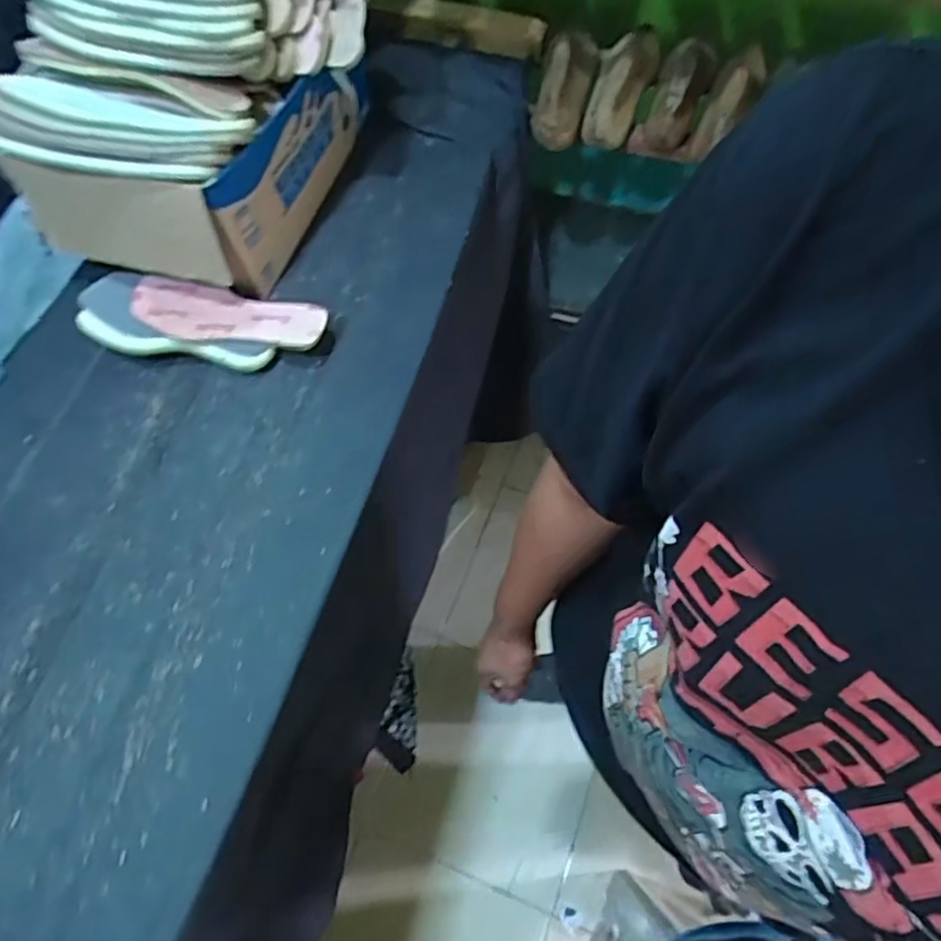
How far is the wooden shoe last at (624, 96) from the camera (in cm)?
94.6
